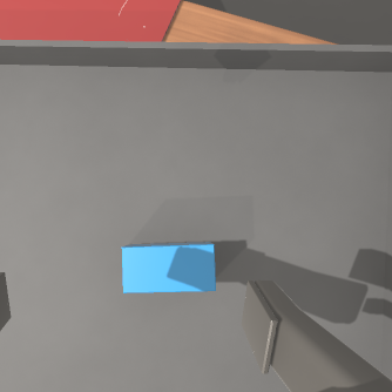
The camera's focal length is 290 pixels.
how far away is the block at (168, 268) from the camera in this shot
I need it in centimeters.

17.8

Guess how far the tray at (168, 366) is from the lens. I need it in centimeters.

19.8

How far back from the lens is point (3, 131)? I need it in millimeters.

207

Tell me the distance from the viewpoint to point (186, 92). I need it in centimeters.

22.1

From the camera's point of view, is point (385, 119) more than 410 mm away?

no

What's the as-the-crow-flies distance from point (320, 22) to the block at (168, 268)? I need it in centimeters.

65.1

